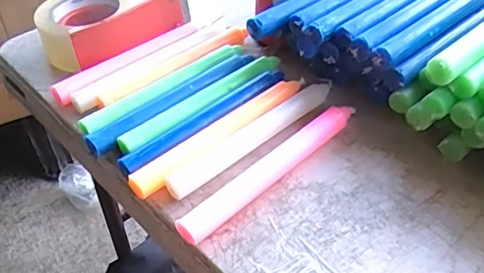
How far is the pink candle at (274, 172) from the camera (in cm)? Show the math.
Opposite edges: (181, 236), (354, 108)
Real span ≈ 18.7 cm
Span in the image = √((354 - 181)² + (236 - 108)²) = 215 px
Focal length ≈ 500 px
Depth = focal length · real span / span in the image = 500 · 18.7 / 215 = 43.5 cm
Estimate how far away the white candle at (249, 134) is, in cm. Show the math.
Opposite edges: (168, 191), (331, 85)
Real span ≈ 18.1 cm
Span in the image = √((331 - 168)² + (191 - 85)²) = 194 px
Depth = focal length · real span / span in the image = 500 · 18.1 / 194 = 46.6 cm
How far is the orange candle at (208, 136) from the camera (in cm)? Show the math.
Opposite edges: (131, 189), (304, 81)
Real span ≈ 19.1 cm
Span in the image = √((304 - 131)² + (189 - 81)²) = 204 px
Depth = focal length · real span / span in the image = 500 · 19.1 / 204 = 46.8 cm
